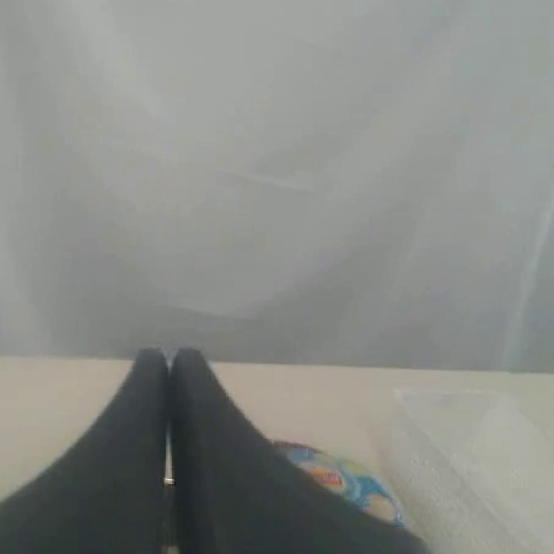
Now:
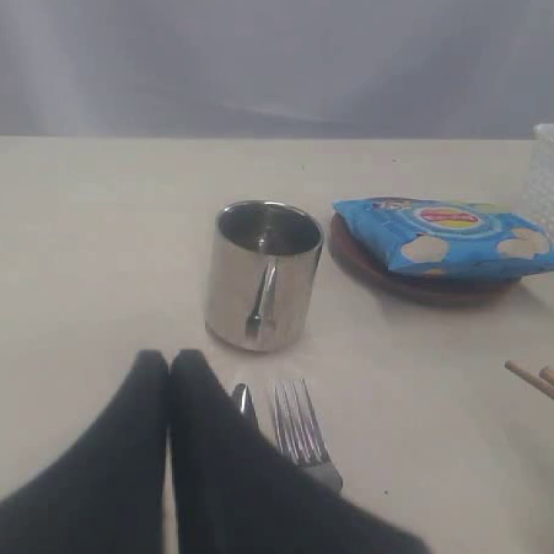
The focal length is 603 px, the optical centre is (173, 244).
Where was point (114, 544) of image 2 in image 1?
on the gripper
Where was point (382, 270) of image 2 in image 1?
hidden
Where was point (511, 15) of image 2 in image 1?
[397, 247]
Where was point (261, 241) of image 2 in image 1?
hidden
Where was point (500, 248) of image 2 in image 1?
hidden
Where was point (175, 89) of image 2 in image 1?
[109, 291]
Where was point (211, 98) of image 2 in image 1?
[142, 300]
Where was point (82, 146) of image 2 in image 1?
[18, 366]
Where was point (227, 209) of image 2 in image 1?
hidden
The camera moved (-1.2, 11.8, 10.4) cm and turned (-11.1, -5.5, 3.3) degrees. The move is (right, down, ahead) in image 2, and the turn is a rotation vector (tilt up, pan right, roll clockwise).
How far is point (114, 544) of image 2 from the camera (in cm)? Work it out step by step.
Match in image 1: it moves with the camera, so can't triangulate
Estimated depth ~ 5.3 cm
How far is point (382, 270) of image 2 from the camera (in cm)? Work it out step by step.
Match in image 1: hidden, so can't triangulate
Estimated depth ~ 45.2 cm
